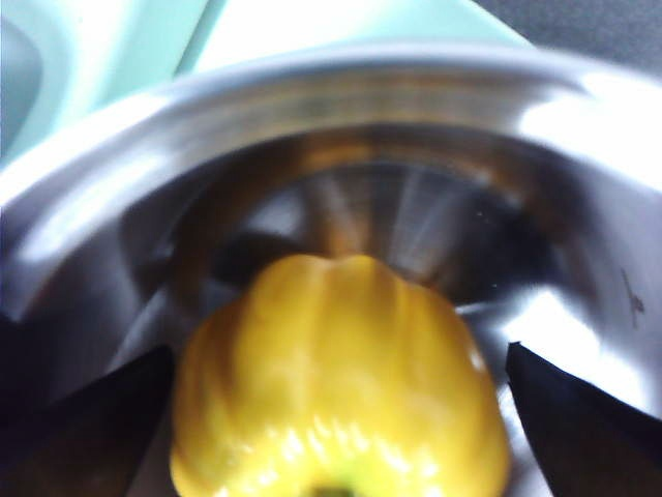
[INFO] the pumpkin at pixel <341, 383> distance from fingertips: 0.029 m
